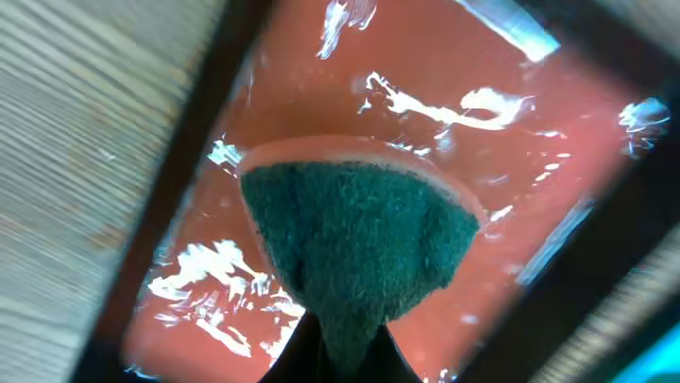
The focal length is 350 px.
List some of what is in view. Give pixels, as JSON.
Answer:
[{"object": "sponge", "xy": [356, 239]}]

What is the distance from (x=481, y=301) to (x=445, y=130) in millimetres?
95

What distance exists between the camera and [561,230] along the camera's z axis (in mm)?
173

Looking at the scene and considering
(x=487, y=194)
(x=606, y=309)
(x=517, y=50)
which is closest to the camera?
(x=517, y=50)

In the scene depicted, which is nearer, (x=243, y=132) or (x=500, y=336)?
(x=243, y=132)

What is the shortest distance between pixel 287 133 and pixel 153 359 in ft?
0.502

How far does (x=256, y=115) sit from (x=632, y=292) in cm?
22.0

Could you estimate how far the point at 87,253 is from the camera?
0.181 m

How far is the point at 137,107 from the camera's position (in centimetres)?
15.8

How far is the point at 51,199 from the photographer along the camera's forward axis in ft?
0.565

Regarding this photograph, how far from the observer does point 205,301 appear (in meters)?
0.187

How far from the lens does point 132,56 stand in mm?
152

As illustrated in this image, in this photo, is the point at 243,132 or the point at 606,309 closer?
the point at 243,132

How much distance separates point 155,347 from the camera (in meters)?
0.194

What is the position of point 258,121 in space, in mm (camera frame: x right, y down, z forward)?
(-38, -32, 157)

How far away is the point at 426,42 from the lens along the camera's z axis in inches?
5.73

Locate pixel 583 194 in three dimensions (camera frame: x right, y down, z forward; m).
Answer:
(0.118, 0.001, 0.167)

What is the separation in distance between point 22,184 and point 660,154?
12.22 inches
